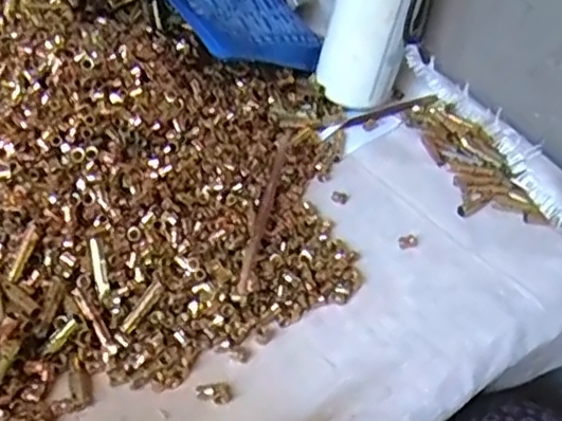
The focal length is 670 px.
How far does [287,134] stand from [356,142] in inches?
2.62

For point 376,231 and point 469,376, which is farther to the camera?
point 376,231

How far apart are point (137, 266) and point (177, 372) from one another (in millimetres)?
78

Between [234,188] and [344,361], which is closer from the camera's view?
[344,361]

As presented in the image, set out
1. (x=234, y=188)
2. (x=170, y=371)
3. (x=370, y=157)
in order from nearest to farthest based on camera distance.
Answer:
(x=170, y=371) < (x=234, y=188) < (x=370, y=157)

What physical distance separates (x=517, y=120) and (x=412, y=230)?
0.146m

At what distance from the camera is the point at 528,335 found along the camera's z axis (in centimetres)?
46.9

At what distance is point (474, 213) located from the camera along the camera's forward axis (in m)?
0.546

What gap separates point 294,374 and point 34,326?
16.7 cm

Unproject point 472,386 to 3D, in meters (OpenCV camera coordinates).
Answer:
(0.124, 0.114, 0.436)

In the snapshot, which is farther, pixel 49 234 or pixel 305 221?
pixel 305 221

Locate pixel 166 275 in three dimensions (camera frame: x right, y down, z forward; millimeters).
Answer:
(-77, 44, 451)

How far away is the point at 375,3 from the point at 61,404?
38.6 centimetres

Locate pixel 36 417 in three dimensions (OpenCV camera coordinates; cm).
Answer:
(-14.6, 12.4, 39.5)

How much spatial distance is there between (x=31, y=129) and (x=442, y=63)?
353mm

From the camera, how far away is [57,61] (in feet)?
1.555

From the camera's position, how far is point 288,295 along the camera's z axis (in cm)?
46.4

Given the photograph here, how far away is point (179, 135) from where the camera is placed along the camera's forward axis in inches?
19.59

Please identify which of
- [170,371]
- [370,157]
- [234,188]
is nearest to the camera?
[170,371]

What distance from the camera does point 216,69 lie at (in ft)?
1.895

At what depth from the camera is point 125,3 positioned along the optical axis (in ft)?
1.905

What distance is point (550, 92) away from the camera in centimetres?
55.1

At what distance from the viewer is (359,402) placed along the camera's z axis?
0.416m
